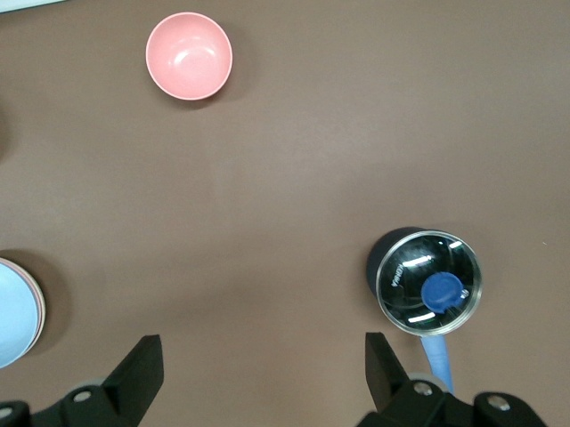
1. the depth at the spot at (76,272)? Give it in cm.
63.0 centimeters
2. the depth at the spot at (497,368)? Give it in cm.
65.2 centimeters
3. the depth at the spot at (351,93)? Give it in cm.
60.4 centimeters
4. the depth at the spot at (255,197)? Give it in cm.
61.8 centimeters
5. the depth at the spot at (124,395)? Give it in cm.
11.5 centimeters
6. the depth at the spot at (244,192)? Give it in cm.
61.7 centimeters
